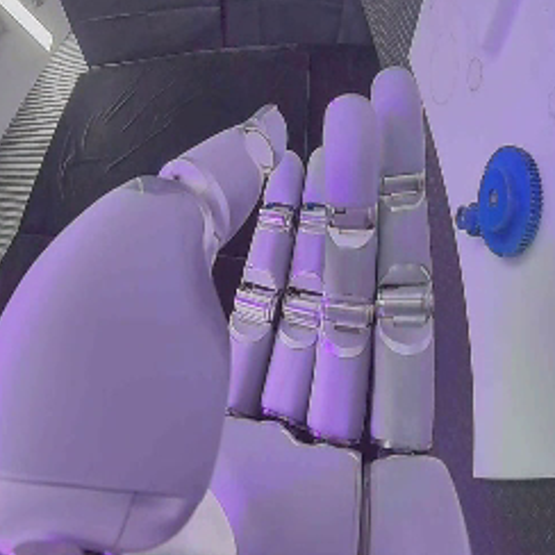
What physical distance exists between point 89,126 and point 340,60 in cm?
103.9

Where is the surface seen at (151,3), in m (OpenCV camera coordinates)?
(-0.466, -0.888, 0.971)

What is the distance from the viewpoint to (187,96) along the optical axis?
105.0 cm

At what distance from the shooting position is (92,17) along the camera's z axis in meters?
0.961

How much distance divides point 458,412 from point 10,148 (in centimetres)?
169.6

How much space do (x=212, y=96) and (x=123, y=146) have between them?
364mm

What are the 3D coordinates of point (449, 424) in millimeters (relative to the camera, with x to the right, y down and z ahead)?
(166, 111, 270)

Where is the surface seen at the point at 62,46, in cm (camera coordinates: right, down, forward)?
(-118.9, -107.1, 127.2)

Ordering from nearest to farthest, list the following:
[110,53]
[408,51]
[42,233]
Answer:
[408,51] → [42,233] → [110,53]

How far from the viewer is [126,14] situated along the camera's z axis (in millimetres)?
988

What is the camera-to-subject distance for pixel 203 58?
3.706 ft

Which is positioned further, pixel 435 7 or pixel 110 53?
pixel 110 53

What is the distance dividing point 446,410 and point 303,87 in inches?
40.20

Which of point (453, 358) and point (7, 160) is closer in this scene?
point (453, 358)

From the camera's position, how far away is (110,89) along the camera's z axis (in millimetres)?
1089

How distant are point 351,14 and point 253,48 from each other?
16.45 inches

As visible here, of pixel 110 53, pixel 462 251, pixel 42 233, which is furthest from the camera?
pixel 110 53

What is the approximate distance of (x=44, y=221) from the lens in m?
0.894

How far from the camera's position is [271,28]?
1.101m

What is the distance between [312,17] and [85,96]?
40.32 inches

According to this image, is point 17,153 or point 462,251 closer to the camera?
point 462,251

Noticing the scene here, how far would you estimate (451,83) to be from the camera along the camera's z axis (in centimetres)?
26.9

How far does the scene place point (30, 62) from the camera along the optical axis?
127.1 cm
